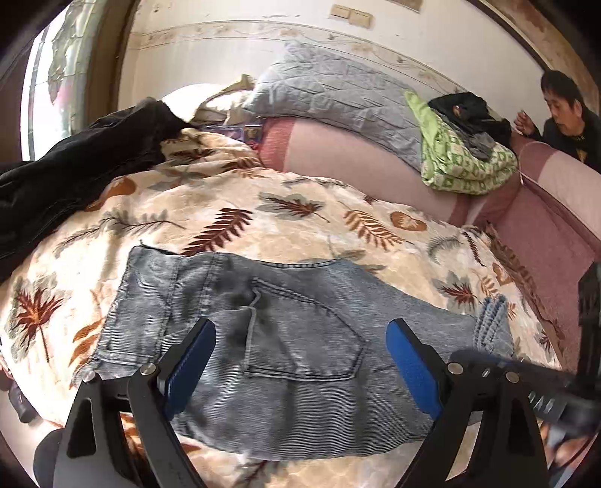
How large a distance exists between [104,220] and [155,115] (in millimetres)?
384

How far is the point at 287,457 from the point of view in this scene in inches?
4.25

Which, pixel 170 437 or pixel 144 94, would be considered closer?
pixel 170 437

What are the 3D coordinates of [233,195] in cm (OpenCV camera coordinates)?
(-13.4, -12.9, 44.6)

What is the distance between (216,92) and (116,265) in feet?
2.146

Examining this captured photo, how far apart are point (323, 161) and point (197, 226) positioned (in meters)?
0.470

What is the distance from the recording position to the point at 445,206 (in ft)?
2.264

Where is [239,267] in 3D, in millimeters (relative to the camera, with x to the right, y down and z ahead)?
(-63, 10, 239)

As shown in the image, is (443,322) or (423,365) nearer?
(423,365)

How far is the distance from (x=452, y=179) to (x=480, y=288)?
14.40 inches

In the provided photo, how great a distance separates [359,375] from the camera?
0.192 meters

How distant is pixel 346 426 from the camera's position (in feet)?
0.455

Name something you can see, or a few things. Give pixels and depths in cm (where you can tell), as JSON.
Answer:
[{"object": "grey pillow", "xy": [338, 93], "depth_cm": 55.2}, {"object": "leaf-print blanket", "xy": [301, 226], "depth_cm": 40.7}, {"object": "border strip", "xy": [224, 32]}]

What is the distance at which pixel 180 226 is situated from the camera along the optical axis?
1.029 ft

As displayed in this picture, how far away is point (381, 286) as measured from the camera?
0.300 meters

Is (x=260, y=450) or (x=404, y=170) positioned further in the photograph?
(x=404, y=170)

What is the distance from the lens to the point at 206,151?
0.556 meters

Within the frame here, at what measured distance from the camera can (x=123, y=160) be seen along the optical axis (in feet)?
1.215
